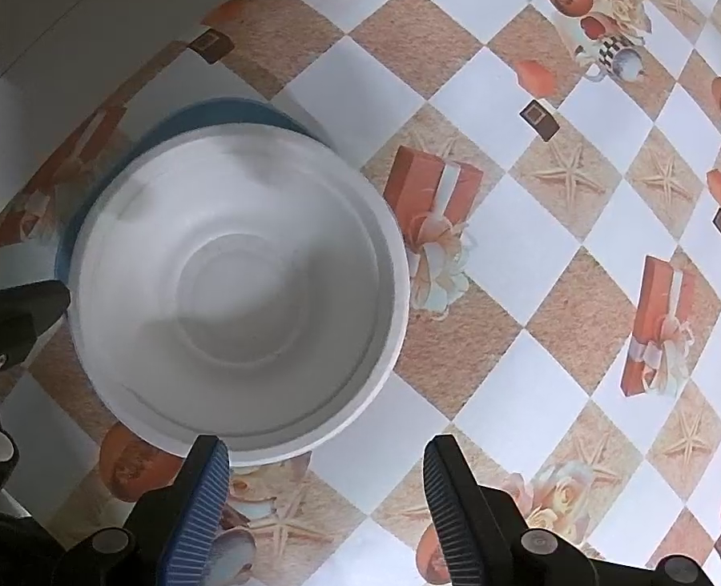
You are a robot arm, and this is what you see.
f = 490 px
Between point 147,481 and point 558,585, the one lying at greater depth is point 147,481.
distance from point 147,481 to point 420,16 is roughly 32 centimetres
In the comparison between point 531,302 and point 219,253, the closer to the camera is point 219,253.
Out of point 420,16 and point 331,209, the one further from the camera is point 420,16.
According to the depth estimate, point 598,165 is 29 centimetres from the camera.
